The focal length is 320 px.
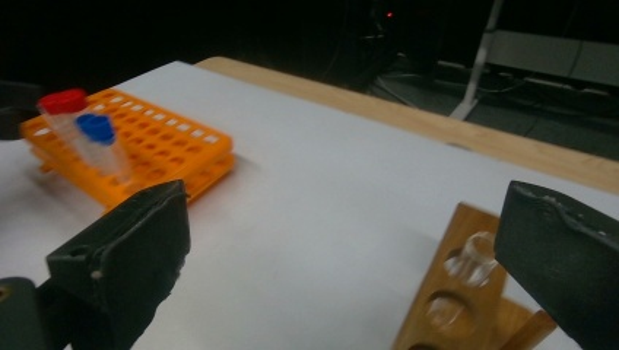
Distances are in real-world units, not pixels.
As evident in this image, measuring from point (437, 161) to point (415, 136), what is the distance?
52mm

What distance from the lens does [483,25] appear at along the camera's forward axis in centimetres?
175.7

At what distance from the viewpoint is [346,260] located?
269 millimetres

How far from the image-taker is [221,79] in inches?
21.98

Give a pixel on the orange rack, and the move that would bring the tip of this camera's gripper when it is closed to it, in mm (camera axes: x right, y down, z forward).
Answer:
(146, 146), offset (-179, -36, 219)

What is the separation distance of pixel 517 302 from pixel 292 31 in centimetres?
155.4

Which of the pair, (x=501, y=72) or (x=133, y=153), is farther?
(x=501, y=72)

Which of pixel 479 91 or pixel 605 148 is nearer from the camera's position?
pixel 605 148

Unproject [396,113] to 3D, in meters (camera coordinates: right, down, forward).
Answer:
(0.134, -0.094, 0.486)

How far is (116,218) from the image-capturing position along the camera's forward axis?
2.59 inches

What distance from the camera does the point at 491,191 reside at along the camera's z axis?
0.32 m

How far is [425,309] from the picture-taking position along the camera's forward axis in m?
0.15

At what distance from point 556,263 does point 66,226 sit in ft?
1.25

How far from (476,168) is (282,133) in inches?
9.29

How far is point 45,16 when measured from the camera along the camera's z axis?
83.9 cm

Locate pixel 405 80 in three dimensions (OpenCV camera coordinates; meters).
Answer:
(0.579, -0.564, 1.908)

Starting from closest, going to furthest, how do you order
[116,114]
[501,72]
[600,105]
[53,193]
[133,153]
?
[133,153] < [53,193] < [116,114] < [600,105] < [501,72]

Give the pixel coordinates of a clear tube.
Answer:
[473,258]

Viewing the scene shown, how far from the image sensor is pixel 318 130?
1.383ft
